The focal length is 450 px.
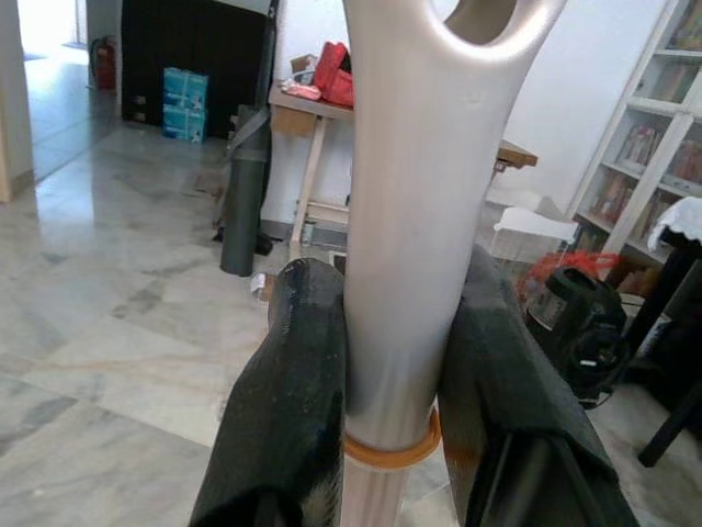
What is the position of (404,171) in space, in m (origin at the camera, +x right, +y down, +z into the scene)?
(0.007, -0.013, 0.063)

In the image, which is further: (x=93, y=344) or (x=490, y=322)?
(x=93, y=344)

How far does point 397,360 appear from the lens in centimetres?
7.9

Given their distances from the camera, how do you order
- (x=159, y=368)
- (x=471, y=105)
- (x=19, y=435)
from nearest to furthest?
(x=471, y=105), (x=19, y=435), (x=159, y=368)

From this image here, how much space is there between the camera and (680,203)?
138.0 cm

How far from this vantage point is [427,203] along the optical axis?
2.54 inches

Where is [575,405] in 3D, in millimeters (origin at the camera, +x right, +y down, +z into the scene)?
(32, 21, 65)

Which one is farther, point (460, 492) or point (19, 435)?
point (19, 435)

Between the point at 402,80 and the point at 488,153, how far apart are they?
1.7 cm

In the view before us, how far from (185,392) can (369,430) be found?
115.3 cm

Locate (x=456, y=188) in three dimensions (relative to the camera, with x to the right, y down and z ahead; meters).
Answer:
(0.014, -0.011, 0.064)

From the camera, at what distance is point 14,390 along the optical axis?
1001 millimetres

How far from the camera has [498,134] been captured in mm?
64

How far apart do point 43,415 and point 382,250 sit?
1183 mm

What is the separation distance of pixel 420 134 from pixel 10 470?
113.7cm

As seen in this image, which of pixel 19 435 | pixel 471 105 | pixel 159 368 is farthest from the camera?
pixel 159 368

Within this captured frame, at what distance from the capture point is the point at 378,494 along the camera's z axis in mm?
102

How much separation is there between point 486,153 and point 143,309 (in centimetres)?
146.8

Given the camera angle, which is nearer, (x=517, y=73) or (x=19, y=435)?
(x=517, y=73)

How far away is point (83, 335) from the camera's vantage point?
1.20m

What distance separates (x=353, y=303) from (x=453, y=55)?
4.2 centimetres

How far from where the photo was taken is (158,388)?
110.7 centimetres

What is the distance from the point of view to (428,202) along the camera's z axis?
0.211 feet
